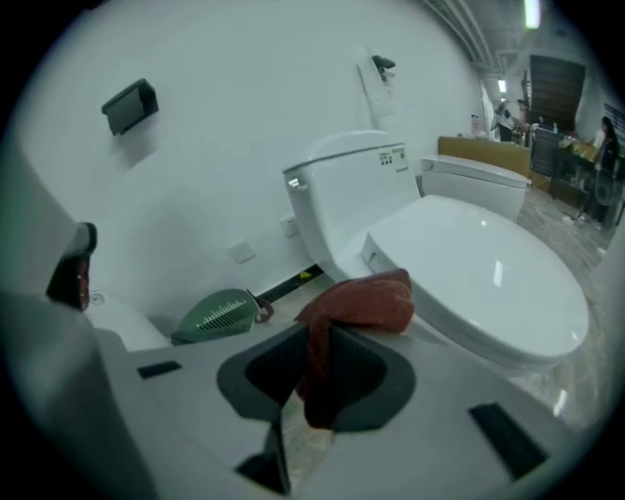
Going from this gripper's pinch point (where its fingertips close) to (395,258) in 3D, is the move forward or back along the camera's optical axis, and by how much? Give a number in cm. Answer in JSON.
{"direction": "forward", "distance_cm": 10.0}

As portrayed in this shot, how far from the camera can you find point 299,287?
32.74 inches

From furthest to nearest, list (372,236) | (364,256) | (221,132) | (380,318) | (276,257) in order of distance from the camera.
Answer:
(276,257) > (221,132) > (364,256) > (372,236) > (380,318)

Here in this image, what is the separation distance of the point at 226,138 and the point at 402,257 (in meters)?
0.65

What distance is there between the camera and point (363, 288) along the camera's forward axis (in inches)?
3.86

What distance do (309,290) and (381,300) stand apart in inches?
29.22

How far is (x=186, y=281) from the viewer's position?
0.53 meters

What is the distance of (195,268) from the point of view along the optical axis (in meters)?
0.53

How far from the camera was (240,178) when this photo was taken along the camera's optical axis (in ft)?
1.61

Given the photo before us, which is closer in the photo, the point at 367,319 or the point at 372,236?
the point at 367,319

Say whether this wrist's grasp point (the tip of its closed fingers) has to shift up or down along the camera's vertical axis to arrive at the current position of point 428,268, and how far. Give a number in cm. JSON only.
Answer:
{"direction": "up", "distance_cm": 2.7}

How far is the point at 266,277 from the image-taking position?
0.71 m

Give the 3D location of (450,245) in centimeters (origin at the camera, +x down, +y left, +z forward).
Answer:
(-0.6, -21.9, 19.4)

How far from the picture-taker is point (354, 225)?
368 mm

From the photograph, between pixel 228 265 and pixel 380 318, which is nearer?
pixel 380 318

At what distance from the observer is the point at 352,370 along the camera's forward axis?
0.07m

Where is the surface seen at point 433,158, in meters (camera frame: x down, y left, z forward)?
(-0.603, -0.765, 0.735)

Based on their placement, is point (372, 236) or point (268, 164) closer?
point (372, 236)

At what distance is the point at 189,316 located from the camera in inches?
16.92

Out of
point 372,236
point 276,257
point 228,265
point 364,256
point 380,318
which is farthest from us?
point 276,257

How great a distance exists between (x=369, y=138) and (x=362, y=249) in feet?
0.99

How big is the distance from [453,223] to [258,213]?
0.63 m

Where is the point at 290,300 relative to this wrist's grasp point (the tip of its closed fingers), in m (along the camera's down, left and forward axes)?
(0.227, 0.143, 0.668)

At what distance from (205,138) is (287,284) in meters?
0.76

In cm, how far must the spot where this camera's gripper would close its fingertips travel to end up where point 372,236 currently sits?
20.1

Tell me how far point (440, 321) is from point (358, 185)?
332 millimetres

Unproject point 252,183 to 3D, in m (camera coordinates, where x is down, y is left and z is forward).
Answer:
(-0.259, 0.255, 0.518)
